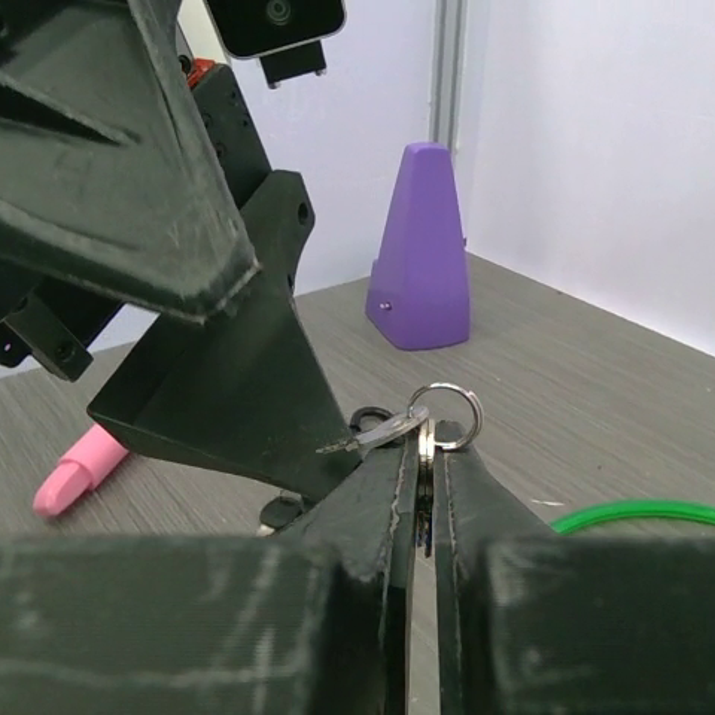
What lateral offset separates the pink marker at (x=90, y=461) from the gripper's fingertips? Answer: left: 24.6 cm
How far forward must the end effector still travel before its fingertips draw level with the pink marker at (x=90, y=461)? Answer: about 15.2 cm
